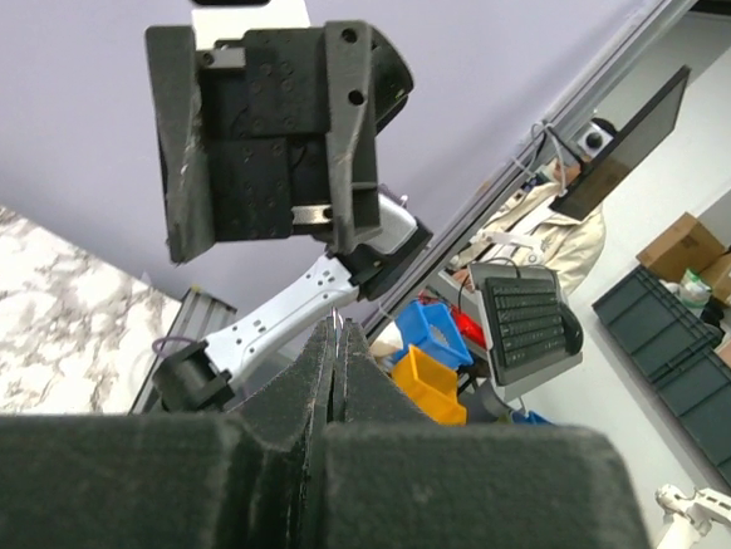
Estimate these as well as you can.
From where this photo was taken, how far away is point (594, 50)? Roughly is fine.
0.70 metres
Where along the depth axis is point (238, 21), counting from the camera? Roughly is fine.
0.24 metres
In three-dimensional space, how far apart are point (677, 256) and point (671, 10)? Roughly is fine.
2.26 metres
